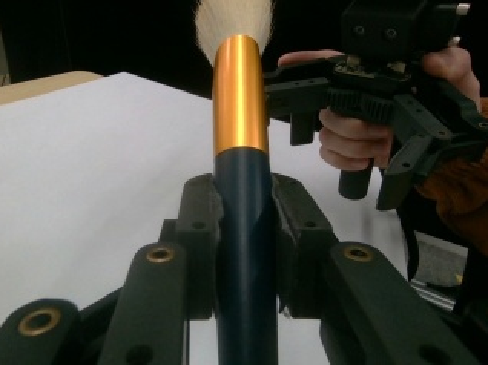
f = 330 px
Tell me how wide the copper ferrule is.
0.015 m.
